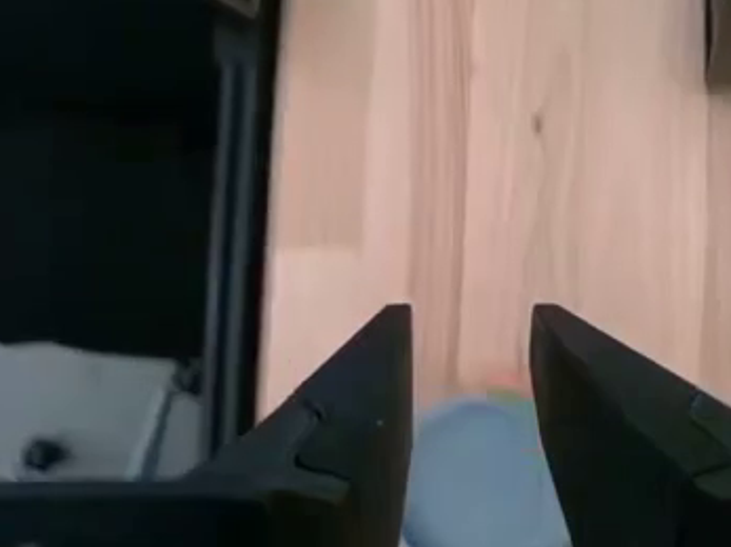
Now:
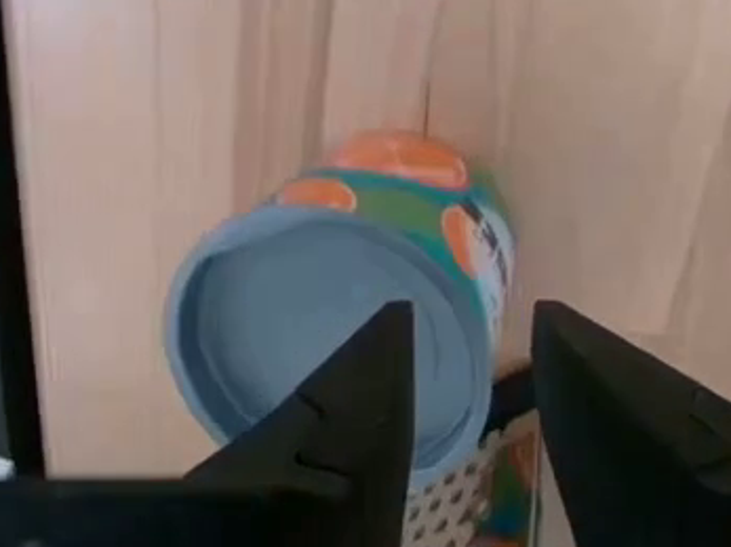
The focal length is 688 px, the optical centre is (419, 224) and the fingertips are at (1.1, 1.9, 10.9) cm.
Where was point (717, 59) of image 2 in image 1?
[687, 306]
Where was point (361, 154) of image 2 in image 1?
[483, 375]
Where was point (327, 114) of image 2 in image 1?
[461, 354]
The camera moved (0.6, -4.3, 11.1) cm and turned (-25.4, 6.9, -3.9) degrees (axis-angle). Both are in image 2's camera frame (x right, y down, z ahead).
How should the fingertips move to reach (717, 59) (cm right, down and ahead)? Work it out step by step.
Match in image 1: (687, 306)
Lens distortion: small
With the camera's turn undone = (687, 306) rotated by (25.4, -6.9, 3.9) degrees = (608, 11)
Shift in x = 608 - 717 = -109 px
Pixels from centre = 608 - 419 = 189 px
Depth = (focal length * move right - pixels from centre * move ahead) / shift = (688 * 0.6 - 189 * 11.1) / (-109) = (412.8 - 2097.9) / (-109) = -1685.1 / (-109) = 15.5 cm
Right of the camera = (x - centre x) * depth / focal length = (717 - 419) * 15.5 / 688 = 6.7 cm
Down from the camera = (y - centre y) * depth / focal length = (59 - 224) * 15.5 / 688 = -3.7 cm
Offset = (right, down, depth) - fingertips = (6.7, -3.7, 15.5) - (1.1, 1.9, 10.9) = (5.6, -5.6, 4.6) cm
Would closing now pinch that exact spot? no
